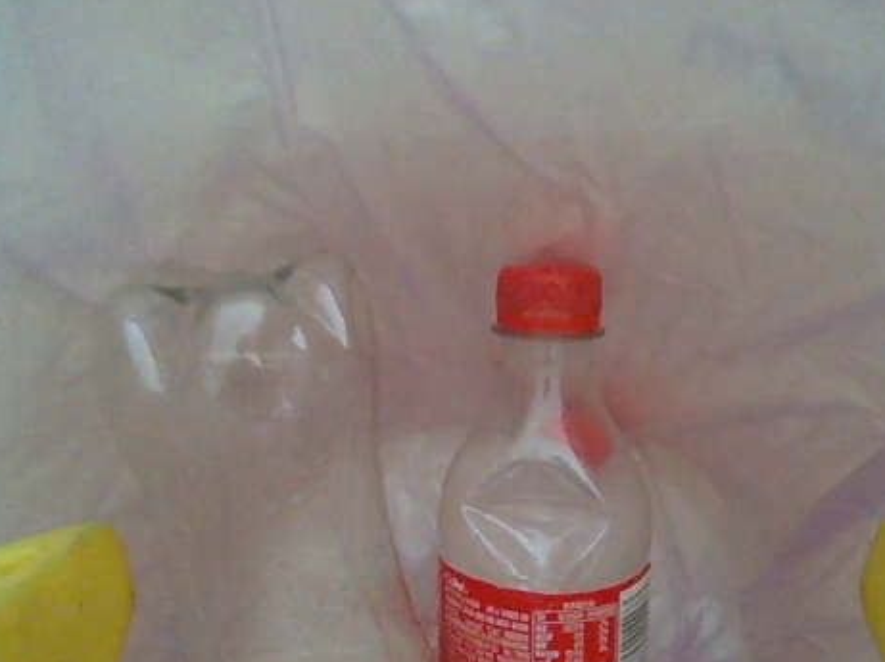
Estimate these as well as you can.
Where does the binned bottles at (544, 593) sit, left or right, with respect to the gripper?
Right, as far as I can tell.
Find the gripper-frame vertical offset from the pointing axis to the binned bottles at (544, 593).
Shift 8.6cm down.
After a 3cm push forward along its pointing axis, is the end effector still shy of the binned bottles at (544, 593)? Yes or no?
Yes
